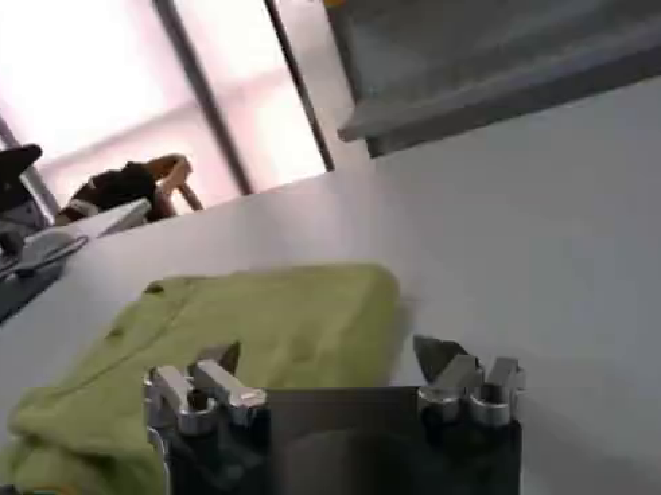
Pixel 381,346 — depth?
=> around 0.27 meters
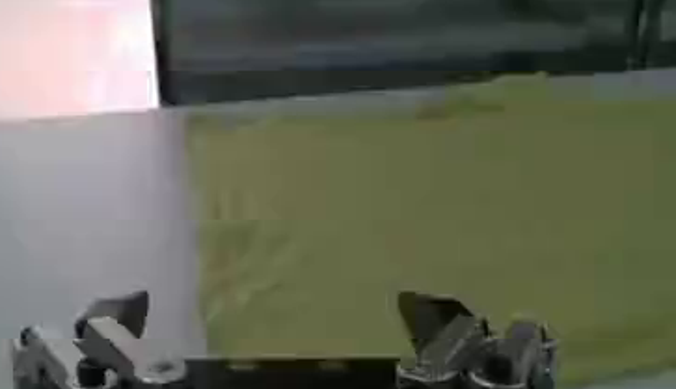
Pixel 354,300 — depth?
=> around 0.35 meters
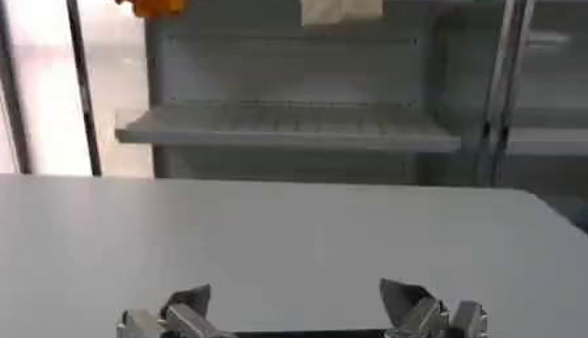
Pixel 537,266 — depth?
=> around 0.40 meters
